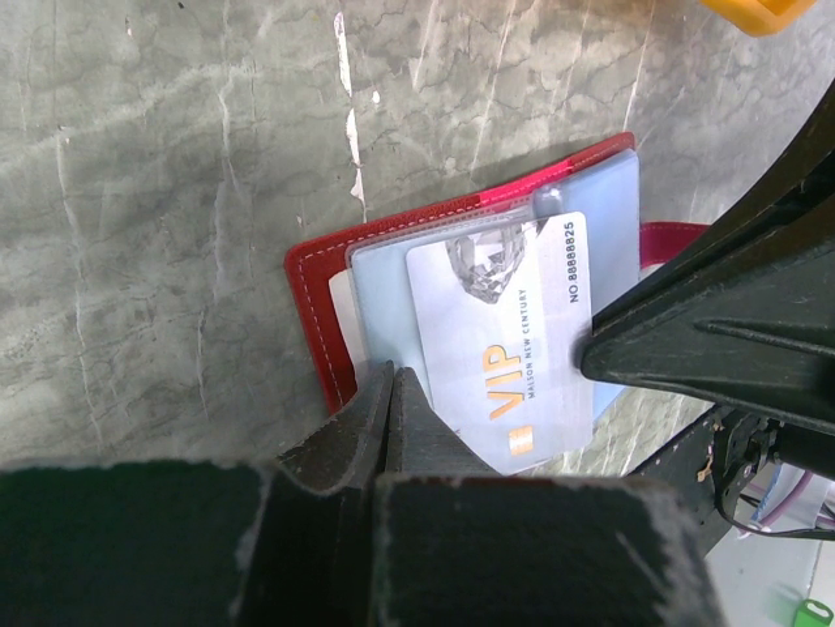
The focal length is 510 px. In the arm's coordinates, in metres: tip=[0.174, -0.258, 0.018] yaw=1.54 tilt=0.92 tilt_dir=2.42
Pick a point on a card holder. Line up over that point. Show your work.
Card holder: pixel (320, 281)
Spot straight below the gripper: (377, 369)
Error right in the picture ≈ -0.021 m
Error up in the picture ≈ 0.029 m
Picture right, in the arm's axes = (cos(yaw), sin(yaw)) = (cos(1.54), sin(1.54)) = (0.031, 1.000)
Picture up, in the arm's axes = (-sin(yaw), cos(yaw)) = (-1.000, 0.031)
Move = error right * picture right + error up * picture up = -0.021 * (0.031, 1.000) + 0.029 * (-1.000, 0.031) = (-0.030, -0.020) m
Goal = tip + move = (0.174, -0.258) + (-0.030, -0.020) = (0.144, -0.278) m
Distance to move = sqrt((-0.030)^2 + (-0.020)^2) = 0.036 m
Lined up before moving (within 0.02 m)? 0.036 >= 0.02, so no
